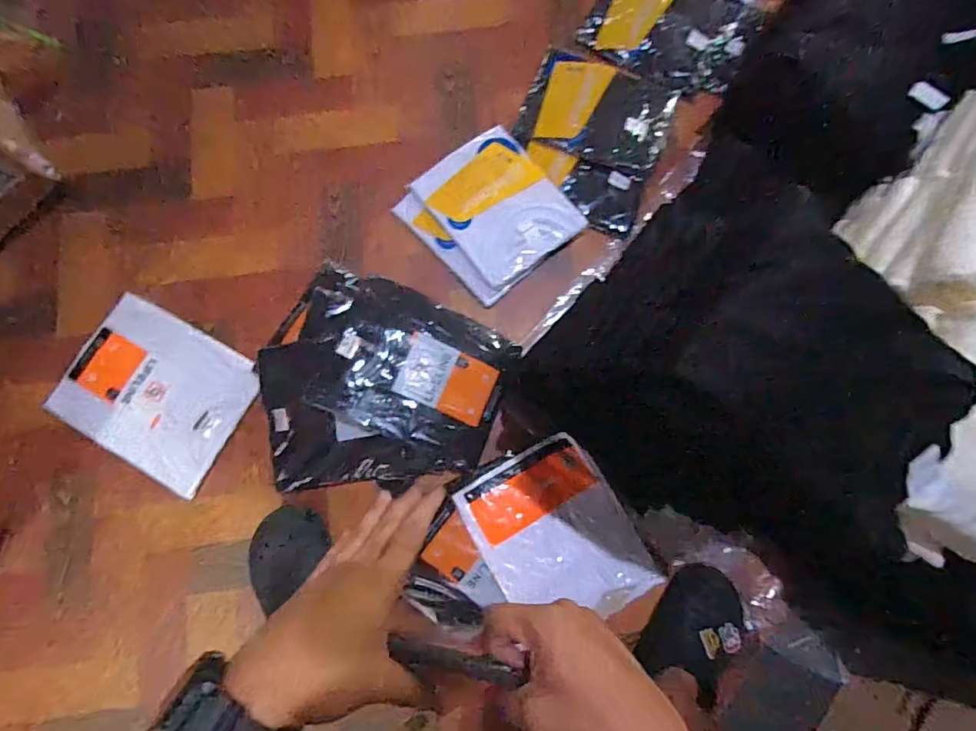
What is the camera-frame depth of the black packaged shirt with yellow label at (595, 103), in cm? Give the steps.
Edges: (527, 92), (668, 133)
True size parallel to the image plane: about 25.4 cm
Apparent size = sqrt((668 - 527)^2 + (133 - 92)^2) = 147 px
Focal length: about 490 px
Distance from the camera = focal length * true size / apparent size = 490 * 25.4 / 147 = 84.7 cm
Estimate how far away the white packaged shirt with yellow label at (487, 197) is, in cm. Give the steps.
Edges: (453, 151), (544, 259)
True size parallel to the image plane: about 23.2 cm
Apparent size = sqrt((544 - 453)^2 + (259 - 151)^2) = 141 px
Distance from the camera = focal length * true size / apparent size = 490 * 23.2 / 141 = 80.6 cm
